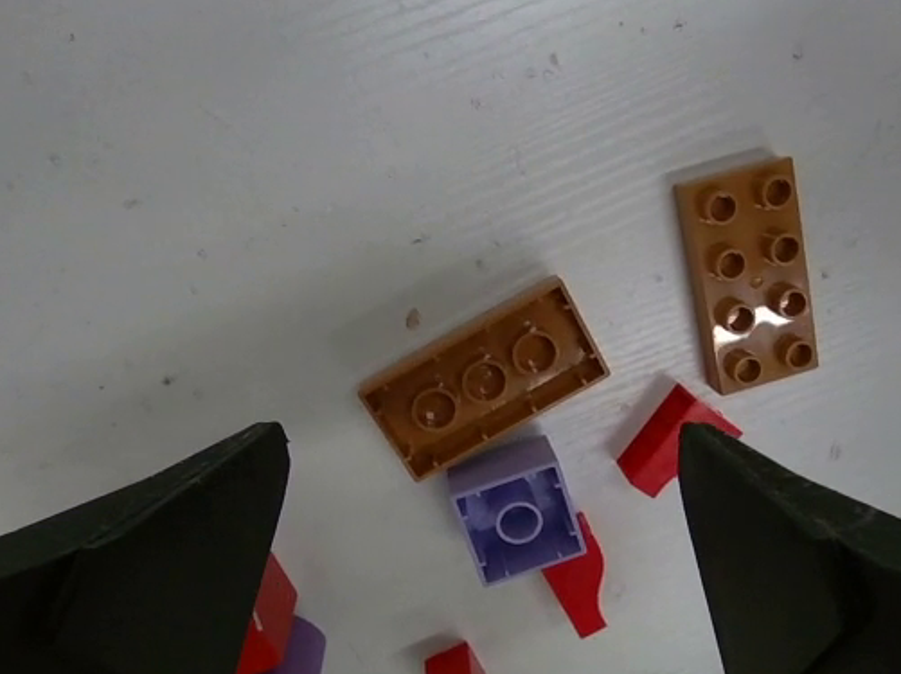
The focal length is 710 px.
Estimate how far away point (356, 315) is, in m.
0.197
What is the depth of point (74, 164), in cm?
17.7
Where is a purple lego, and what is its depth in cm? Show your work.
Position in the image: (509, 491)
Opposite edges: (495, 450), (535, 570)
Size in pixels = √((535 - 495)² + (570 - 450)²) = 126 px
Real size ≈ 3.6 cm
Depth = focal length · real size / size in pixels = 710 · 3.6 / 126 = 20.3 cm
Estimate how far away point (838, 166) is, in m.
0.203
